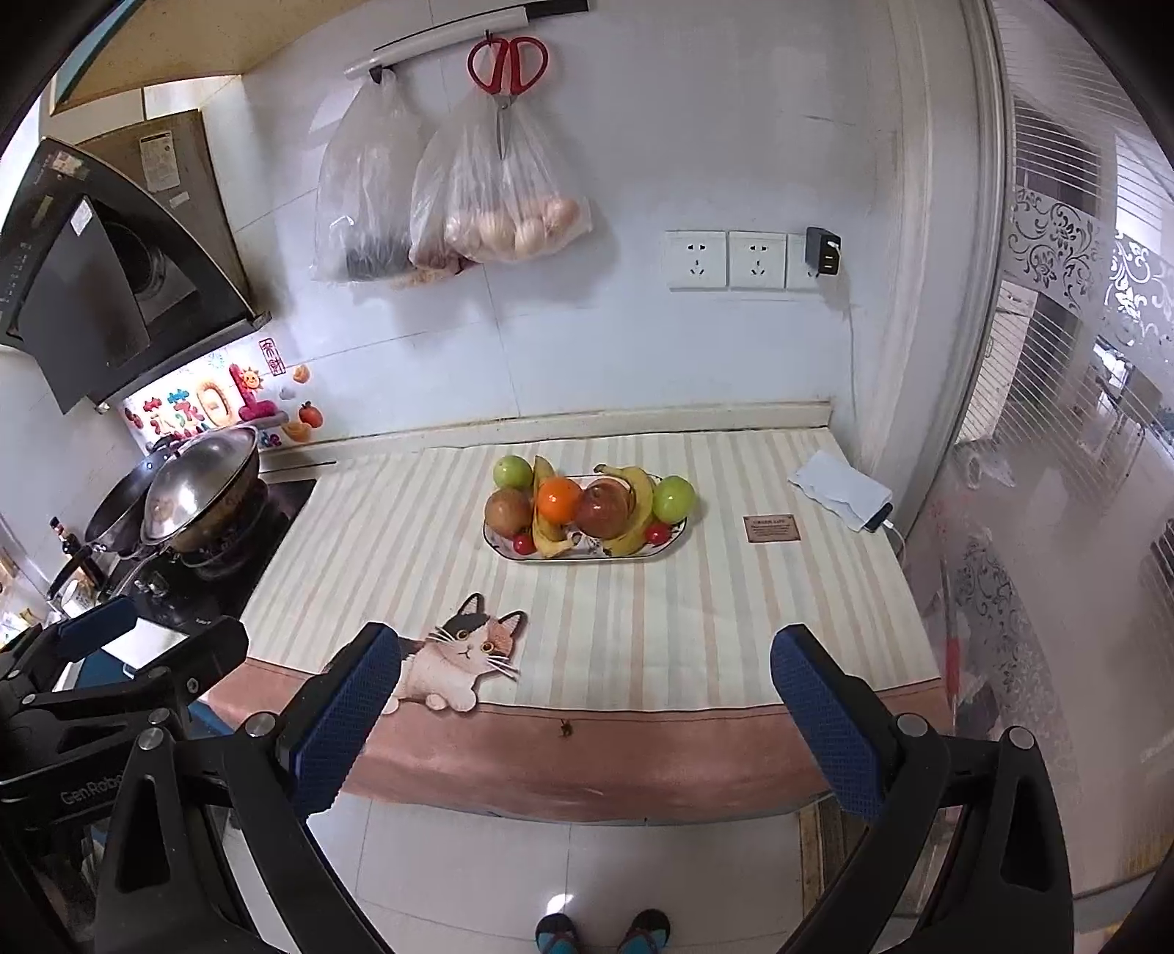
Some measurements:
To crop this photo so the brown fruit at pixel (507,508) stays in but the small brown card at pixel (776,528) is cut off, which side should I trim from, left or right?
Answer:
right
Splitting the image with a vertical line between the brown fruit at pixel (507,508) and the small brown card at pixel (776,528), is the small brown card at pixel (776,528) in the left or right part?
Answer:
right
